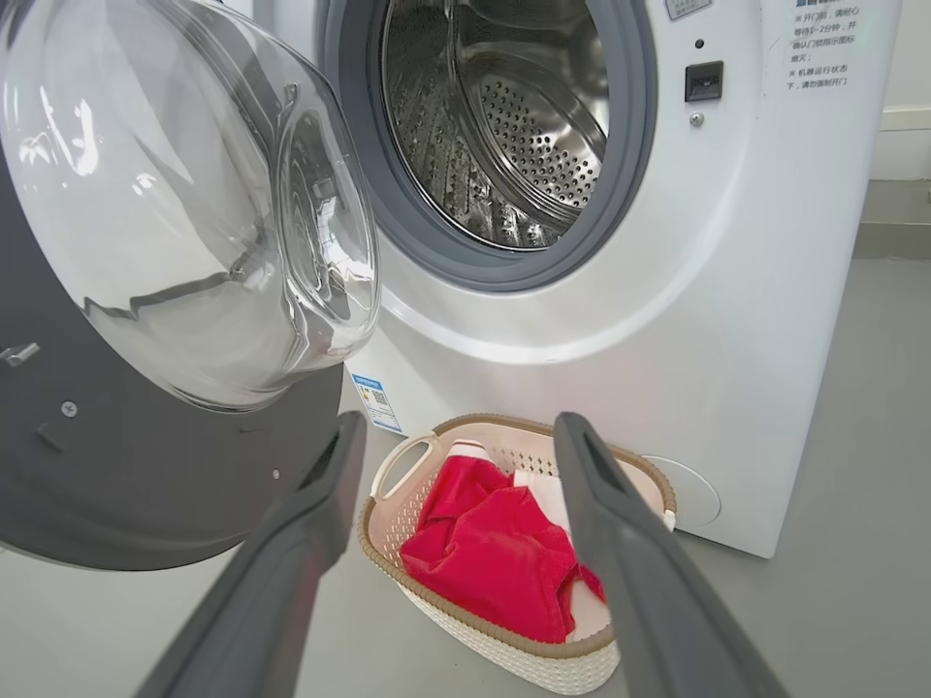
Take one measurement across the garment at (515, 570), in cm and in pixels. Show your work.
Actual span ≈ 19.2 cm
Opposite edges: (427, 496), (573, 619)
Span in the image = √((573 − 427)² + (619 − 496)²) = 191 px
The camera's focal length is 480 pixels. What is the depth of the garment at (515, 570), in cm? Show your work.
Depth = focal length × actual span / span in the image = 480 × 19.2 / 191 = 48.3 cm
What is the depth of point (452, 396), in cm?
62.9
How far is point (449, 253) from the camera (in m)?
0.534
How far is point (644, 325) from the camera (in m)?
0.399
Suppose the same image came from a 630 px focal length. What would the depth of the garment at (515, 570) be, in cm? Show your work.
Depth = focal length × actual span / span in the image = 630 × 19.2 / 191 = 63.3 cm
